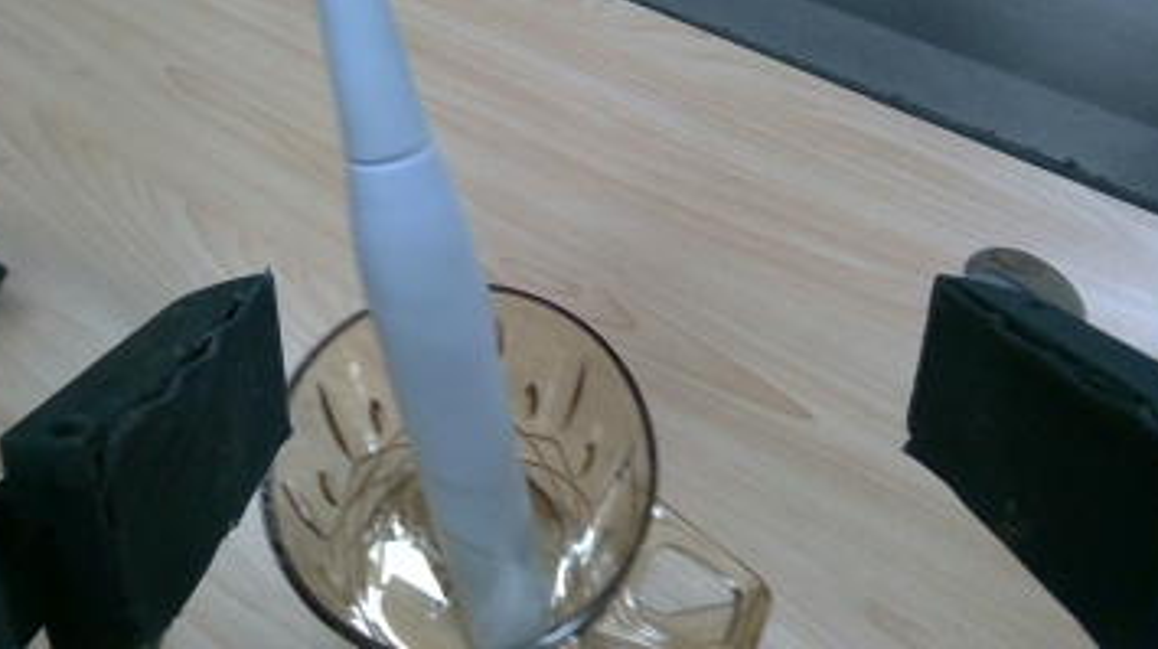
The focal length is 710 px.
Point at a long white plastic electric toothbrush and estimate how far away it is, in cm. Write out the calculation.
Location: (415, 252)
Edge pixels: (358, 269), (468, 238)
Size in pixels = √((468 - 358)² + (269 - 238)²) = 114 px
Actual size ≈ 2.0 cm
Distance = focal length · actual size / size in pixels = 710 · 2.0 / 114 = 12.5 cm
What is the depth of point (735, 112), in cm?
34.9
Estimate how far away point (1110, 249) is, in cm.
31.5
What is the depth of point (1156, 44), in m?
1.406
